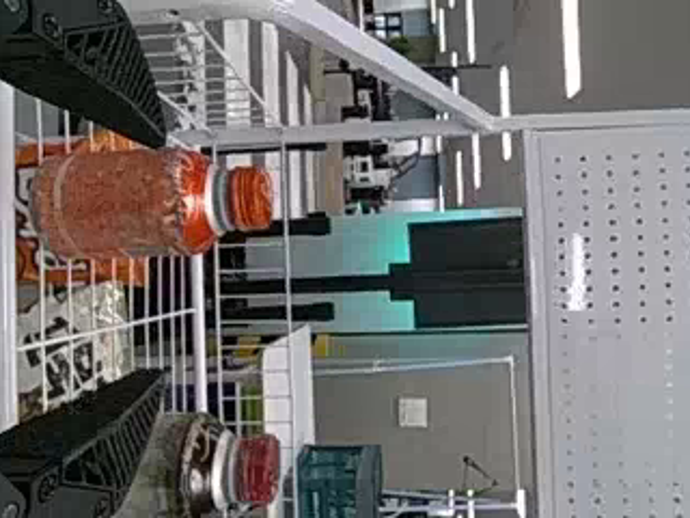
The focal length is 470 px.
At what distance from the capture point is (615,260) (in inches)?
17.82

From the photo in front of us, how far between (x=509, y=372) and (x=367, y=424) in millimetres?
661

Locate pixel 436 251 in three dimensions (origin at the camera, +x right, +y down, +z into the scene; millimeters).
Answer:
(277, -23, 1413)

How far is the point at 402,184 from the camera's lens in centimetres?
781.9

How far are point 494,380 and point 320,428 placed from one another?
2.630 feet

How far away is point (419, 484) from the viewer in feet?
6.669

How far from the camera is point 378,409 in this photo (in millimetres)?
2077

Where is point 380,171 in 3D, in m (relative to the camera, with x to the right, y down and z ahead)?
(0.593, -1.457, 7.788)

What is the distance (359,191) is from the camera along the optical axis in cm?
793.0

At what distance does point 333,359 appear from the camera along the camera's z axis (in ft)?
6.934

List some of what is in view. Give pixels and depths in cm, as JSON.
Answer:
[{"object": "orange bottle", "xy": [121, 203], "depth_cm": 25.5}]

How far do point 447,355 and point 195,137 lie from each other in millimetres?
1783

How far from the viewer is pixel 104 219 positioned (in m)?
0.258

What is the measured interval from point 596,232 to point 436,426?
69.25 inches

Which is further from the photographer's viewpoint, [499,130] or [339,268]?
[339,268]

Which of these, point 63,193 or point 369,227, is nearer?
point 63,193

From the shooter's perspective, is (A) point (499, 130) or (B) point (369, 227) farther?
(B) point (369, 227)

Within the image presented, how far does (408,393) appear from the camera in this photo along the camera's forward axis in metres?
2.060
